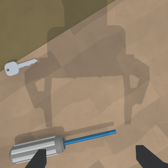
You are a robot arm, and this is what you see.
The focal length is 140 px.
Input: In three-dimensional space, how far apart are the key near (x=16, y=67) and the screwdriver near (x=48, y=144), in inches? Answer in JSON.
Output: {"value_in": 4.5}
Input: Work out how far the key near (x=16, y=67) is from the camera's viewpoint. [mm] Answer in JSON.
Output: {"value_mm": 197}
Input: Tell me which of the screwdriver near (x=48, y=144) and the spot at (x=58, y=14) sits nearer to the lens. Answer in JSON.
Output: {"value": "screwdriver near (x=48, y=144)"}
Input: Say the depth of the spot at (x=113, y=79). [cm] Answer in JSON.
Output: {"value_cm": 20.5}
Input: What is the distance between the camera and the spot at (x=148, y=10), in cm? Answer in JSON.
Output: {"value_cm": 20.8}
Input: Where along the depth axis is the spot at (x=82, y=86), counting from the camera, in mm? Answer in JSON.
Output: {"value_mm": 203}
